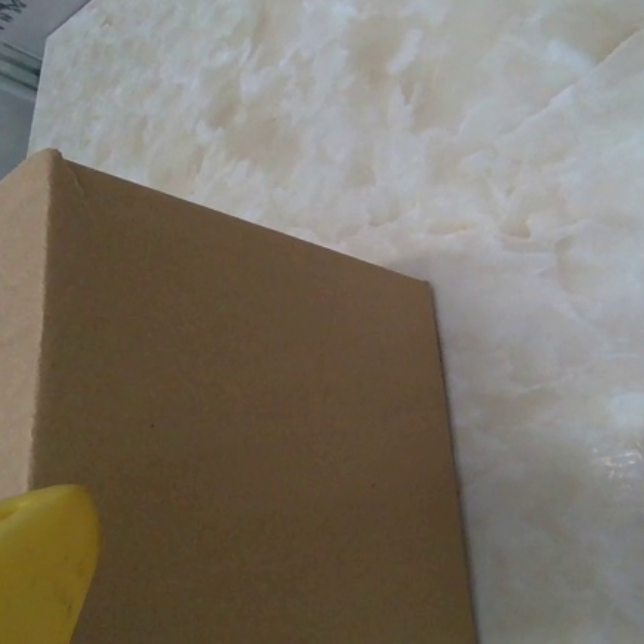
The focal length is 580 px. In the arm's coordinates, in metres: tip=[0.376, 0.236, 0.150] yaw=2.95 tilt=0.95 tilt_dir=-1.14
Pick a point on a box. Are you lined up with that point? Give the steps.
Box: at (144, 347)
Where the gripper would land, going straight down: (639, 482)
Offset right in the picture ≈ -0.070 m
Offset up in the picture ≈ 0.035 m
Picture right, in the arm's axes = (cos(yaw), sin(yaw)) = (cos(2.95), sin(2.95)) = (-0.982, 0.190)
Picture up, in the arm's axes = (-sin(yaw), cos(yaw)) = (-0.190, -0.982)
Move = offset right × picture right + offset up × picture up = -0.070 × (-0.982, 0.190) + 0.035 × (-0.190, -0.982) = (0.062, -0.048) m
Goal = tip + move = (0.376, 0.236) + (0.062, -0.048) = (0.438, 0.188) m
Distance to move = √(0.062² + (-0.048)²) = 0.078 m
Lined up (within 0.02 m)? 0.078 ≥ 0.02, so no
